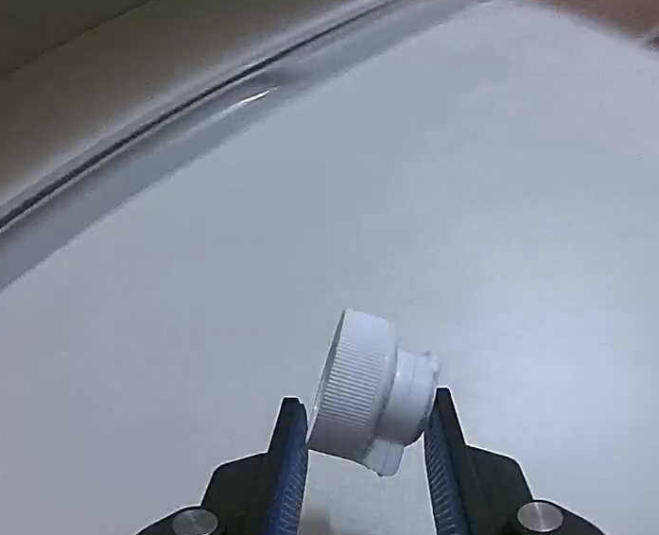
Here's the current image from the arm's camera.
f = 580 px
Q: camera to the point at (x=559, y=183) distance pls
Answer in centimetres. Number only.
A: 22.9
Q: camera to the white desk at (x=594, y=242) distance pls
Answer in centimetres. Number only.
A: 20.6
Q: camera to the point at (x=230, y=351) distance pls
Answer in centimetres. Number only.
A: 19.0
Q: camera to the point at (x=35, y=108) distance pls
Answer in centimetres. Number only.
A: 31.4
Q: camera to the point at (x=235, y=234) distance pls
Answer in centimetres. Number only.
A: 22.6
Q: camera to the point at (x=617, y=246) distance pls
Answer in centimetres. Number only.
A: 20.4
